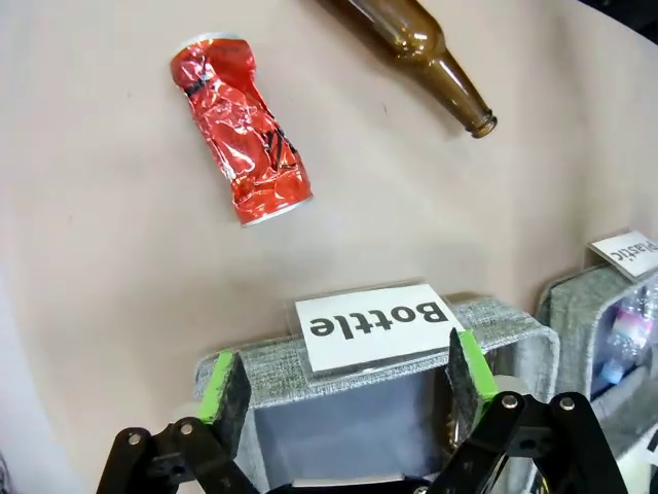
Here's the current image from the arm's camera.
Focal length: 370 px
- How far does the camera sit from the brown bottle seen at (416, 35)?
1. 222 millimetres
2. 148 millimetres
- 1
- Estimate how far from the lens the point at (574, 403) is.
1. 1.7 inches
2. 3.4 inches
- 2
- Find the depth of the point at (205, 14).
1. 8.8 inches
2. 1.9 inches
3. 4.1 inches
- 1
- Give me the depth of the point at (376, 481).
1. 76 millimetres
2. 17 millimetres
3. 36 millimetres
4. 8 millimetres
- 1
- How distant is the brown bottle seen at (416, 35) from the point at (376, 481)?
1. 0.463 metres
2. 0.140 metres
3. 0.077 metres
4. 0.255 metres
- 4
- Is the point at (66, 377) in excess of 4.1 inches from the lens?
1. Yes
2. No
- 1
